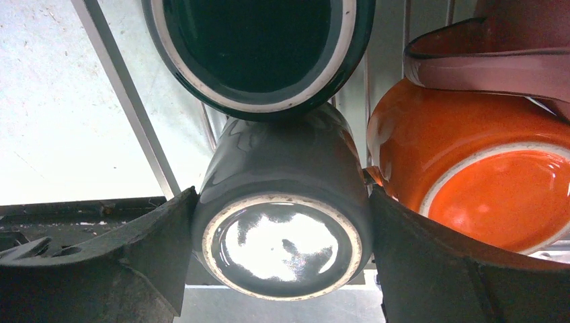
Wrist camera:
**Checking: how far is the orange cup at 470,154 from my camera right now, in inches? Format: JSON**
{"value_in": 4.5}

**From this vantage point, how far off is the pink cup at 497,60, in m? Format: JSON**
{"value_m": 0.105}

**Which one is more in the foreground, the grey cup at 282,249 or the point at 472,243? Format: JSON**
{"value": "point at 472,243"}

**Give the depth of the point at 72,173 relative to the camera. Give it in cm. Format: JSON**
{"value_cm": 32.2}

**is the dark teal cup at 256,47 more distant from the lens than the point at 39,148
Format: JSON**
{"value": false}

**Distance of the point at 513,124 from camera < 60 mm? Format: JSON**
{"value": false}

